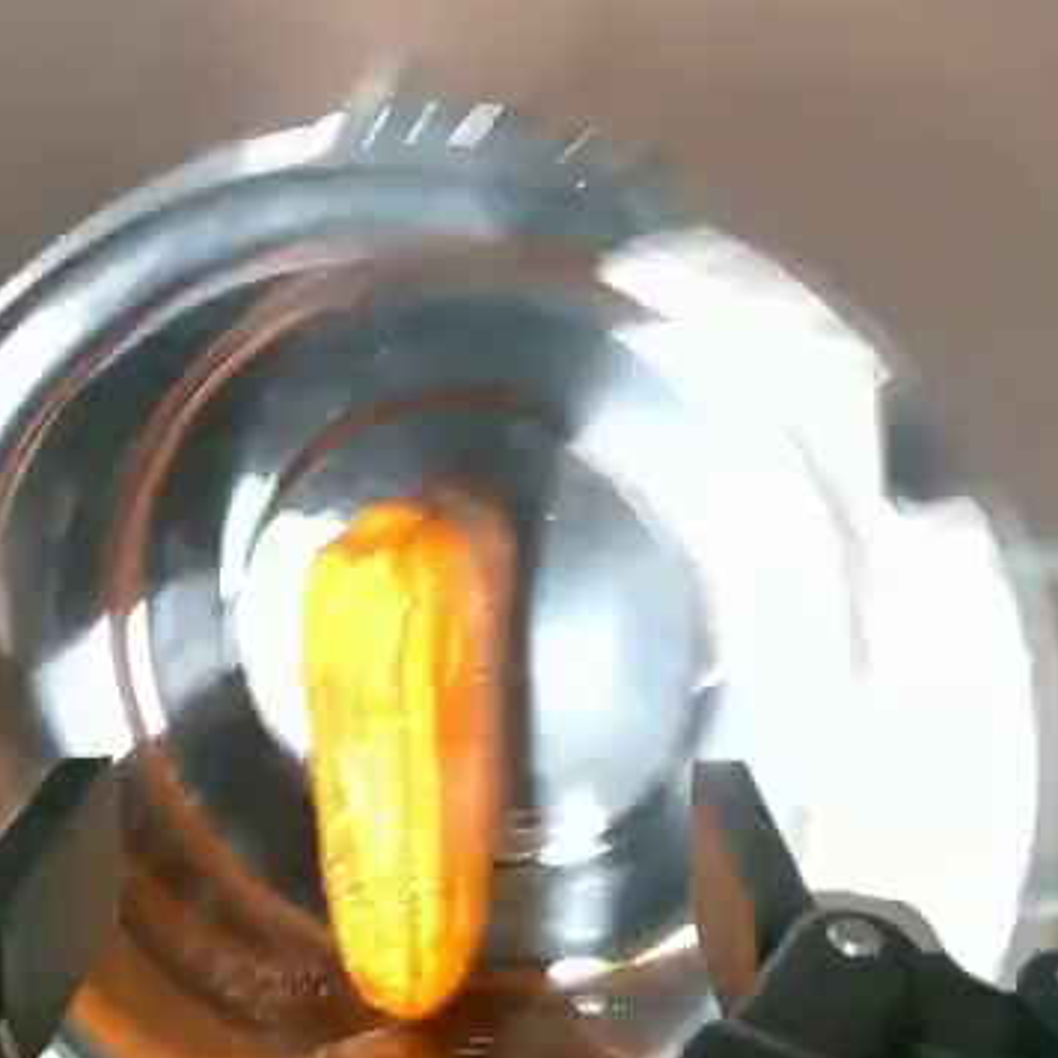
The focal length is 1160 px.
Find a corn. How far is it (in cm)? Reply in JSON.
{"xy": [399, 753], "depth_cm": 27.1}
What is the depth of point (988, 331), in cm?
32.3
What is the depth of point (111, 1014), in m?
0.275
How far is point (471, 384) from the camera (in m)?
0.319
